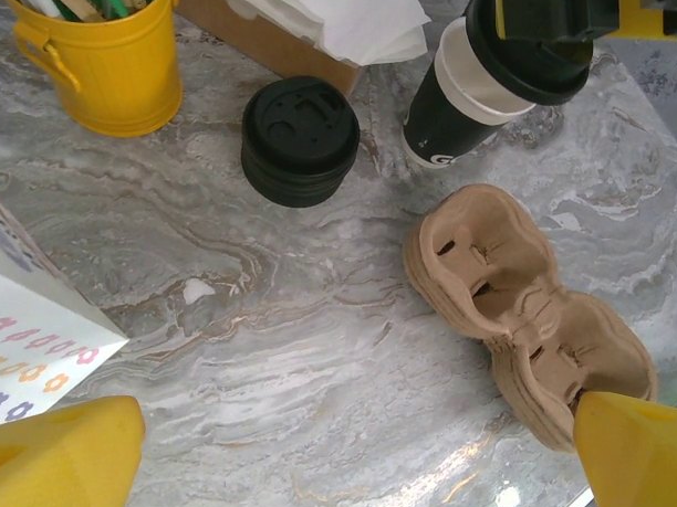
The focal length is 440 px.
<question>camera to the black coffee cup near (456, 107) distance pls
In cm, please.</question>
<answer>31.6</answer>
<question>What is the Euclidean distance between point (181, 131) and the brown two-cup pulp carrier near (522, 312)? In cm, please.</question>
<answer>30.2</answer>
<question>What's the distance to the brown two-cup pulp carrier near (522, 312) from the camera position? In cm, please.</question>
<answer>31.1</answer>
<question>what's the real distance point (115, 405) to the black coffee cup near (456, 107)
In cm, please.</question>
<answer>29.8</answer>
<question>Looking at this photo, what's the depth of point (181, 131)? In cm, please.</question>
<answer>35.9</answer>
